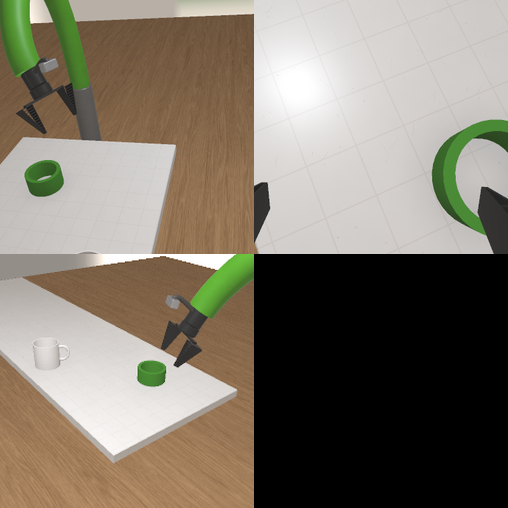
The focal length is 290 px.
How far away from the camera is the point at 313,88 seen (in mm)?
302

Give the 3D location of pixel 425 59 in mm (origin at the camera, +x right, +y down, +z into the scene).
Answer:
(47, -73, 311)

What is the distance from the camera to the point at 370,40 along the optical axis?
12.32 inches

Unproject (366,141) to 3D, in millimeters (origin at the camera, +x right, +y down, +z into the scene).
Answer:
(-14, 14, 294)

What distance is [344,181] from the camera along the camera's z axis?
0.943 feet

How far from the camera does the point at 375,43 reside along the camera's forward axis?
31.3 cm

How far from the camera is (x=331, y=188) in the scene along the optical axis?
0.286m

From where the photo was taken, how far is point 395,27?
12.46 inches

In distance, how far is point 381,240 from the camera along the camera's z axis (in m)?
0.279

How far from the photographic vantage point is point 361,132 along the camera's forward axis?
0.296 m

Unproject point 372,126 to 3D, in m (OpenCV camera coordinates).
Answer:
(-0.009, -0.001, 0.297)

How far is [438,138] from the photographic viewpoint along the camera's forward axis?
0.297 m
